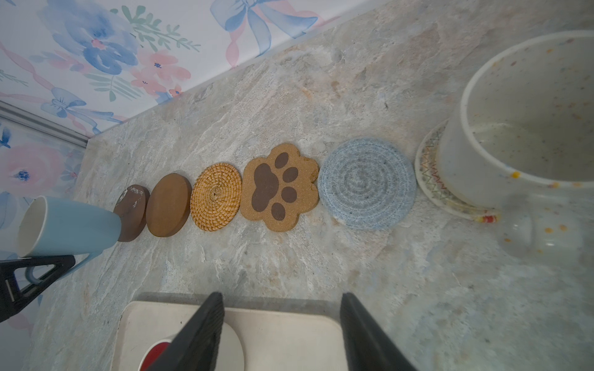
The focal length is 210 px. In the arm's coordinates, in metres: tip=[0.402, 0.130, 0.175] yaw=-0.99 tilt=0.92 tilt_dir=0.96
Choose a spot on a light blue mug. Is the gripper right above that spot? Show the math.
Light blue mug: pixel (69, 225)
Where the gripper would land: (342, 283)
Gap right in the image ≈ -0.382 m
Gap up in the image ≈ 0.075 m
Image right, in the arm's axes = (cos(yaw), sin(yaw)) = (cos(-0.99), sin(-0.99)) = (0.549, -0.836)
Image up, in the arm's axes = (-sin(yaw), cos(yaw)) = (0.836, 0.549)
Move = gap right × image right + gap up × image up = -0.382 × (0.549, -0.836) + 0.075 × (0.836, 0.549) = (-0.147, 0.361) m
Target = tip + move = (0.402, 0.130) + (-0.147, 0.361) = (0.255, 0.491) m
Length of the move = √((-0.147)² + 0.361²) = 0.390 m
Lined up (within 0.02 m)? 0.390 ≥ 0.02, so no
